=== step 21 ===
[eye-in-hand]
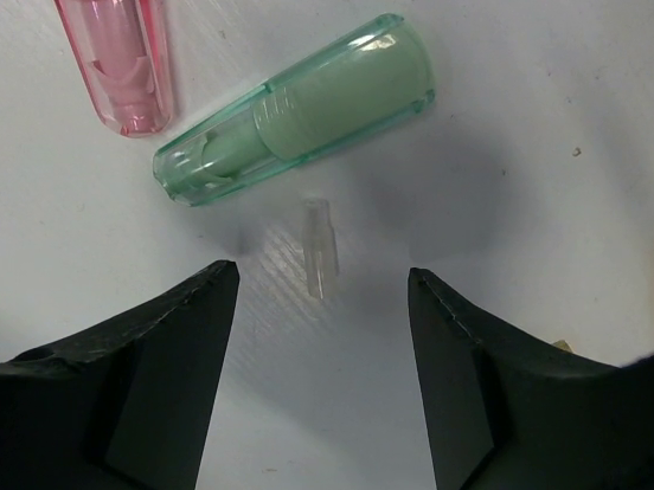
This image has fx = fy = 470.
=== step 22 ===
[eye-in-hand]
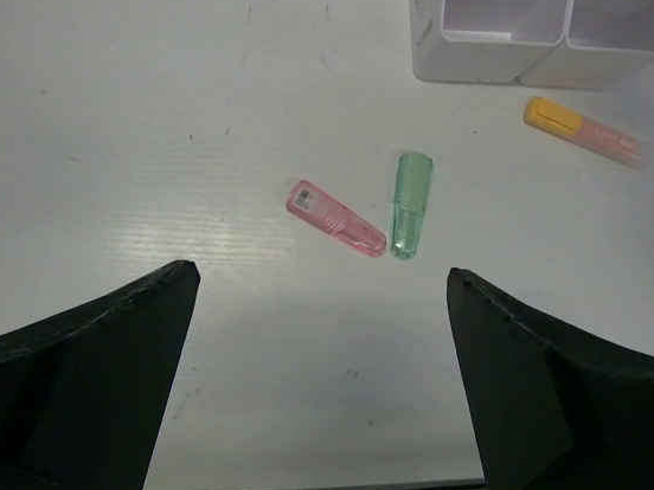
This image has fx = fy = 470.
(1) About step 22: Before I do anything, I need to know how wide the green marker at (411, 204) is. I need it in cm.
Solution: 2.6
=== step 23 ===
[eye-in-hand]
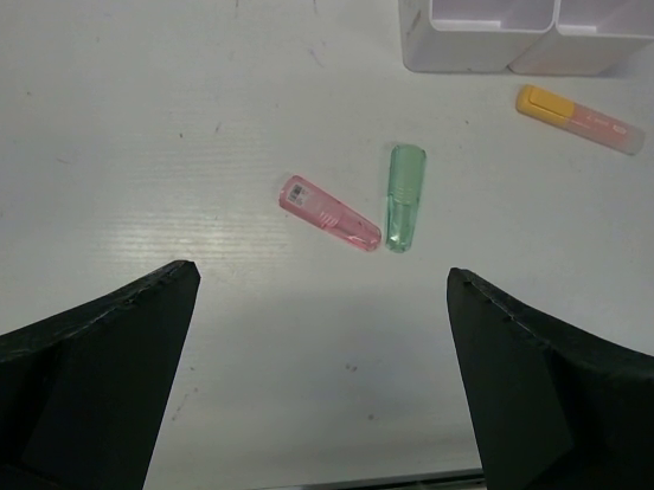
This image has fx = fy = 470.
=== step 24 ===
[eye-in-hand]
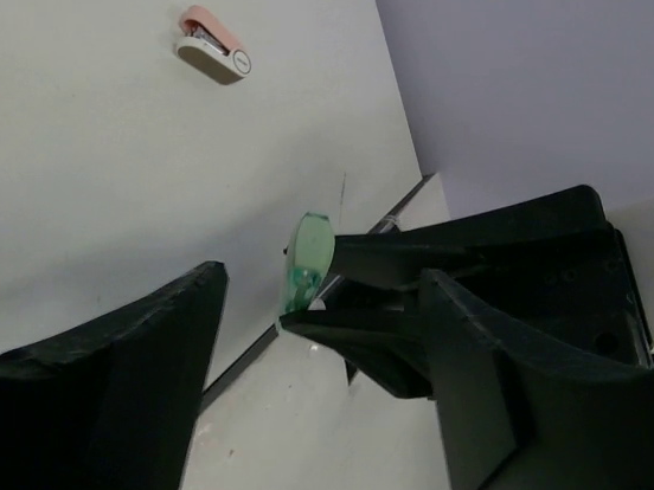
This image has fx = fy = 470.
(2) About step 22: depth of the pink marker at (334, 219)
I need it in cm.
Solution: 35.6
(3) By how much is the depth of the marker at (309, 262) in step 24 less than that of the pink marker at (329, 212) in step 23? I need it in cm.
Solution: 20.8
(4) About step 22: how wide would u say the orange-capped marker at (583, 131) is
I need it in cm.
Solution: 2.3
